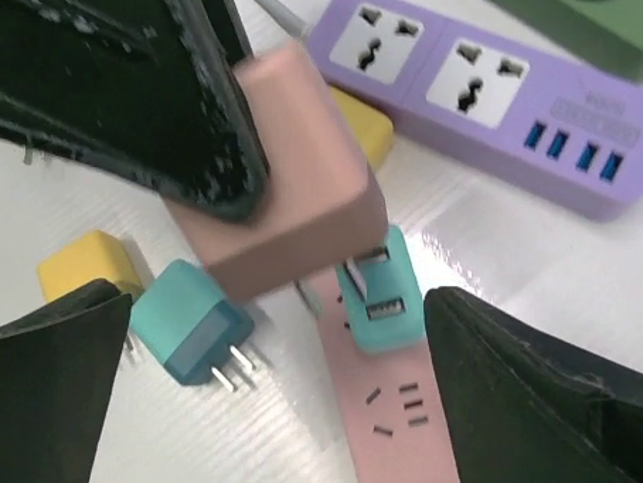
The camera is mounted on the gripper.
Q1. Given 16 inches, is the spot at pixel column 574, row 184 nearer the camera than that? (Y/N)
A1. Y

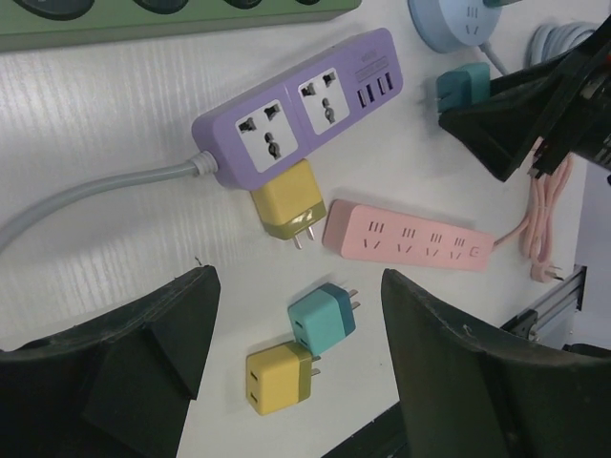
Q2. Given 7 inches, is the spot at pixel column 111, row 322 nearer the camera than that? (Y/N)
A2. Y

